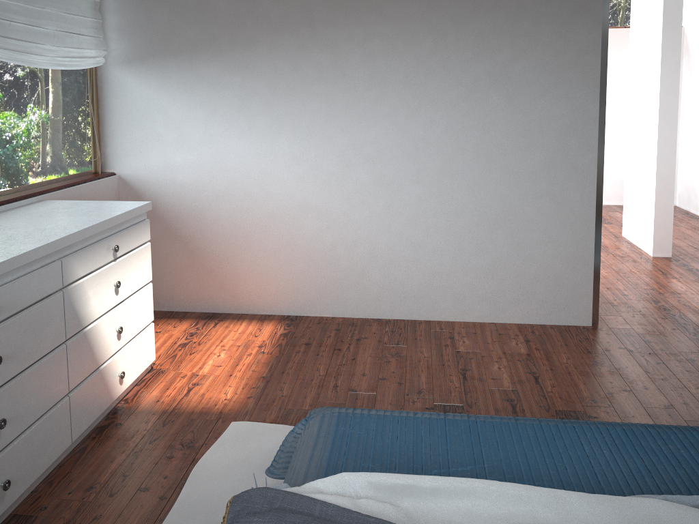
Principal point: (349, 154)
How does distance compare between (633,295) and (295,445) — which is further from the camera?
(633,295)

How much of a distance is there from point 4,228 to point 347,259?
1957mm

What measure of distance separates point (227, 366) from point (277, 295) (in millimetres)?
764

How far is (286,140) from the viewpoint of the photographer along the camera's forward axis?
3722 mm

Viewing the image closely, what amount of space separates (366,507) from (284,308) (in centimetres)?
239

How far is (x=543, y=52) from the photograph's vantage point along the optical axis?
3491 millimetres

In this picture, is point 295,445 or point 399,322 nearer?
point 295,445

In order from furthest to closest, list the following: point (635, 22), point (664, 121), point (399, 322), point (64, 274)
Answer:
point (635, 22)
point (664, 121)
point (399, 322)
point (64, 274)

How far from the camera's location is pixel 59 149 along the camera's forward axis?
11.3 feet

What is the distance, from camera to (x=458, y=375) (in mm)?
2998

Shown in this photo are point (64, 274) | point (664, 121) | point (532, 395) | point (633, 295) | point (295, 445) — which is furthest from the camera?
point (664, 121)

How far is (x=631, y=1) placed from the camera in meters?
5.64

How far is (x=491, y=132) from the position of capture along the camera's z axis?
357 centimetres

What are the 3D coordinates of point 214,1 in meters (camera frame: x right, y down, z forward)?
(-0.84, -0.94, 3.69)

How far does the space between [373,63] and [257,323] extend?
5.77ft

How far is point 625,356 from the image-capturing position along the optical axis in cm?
320

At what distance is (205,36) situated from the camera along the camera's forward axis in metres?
3.72

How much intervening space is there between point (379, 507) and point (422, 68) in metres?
2.54

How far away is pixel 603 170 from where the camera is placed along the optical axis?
3.55 metres

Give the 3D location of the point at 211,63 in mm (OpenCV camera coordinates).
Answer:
(-861, -565, 3727)

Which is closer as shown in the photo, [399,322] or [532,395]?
[532,395]

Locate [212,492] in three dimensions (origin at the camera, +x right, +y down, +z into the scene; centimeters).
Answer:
(-48, 119, 209)

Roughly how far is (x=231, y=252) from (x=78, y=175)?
105 cm
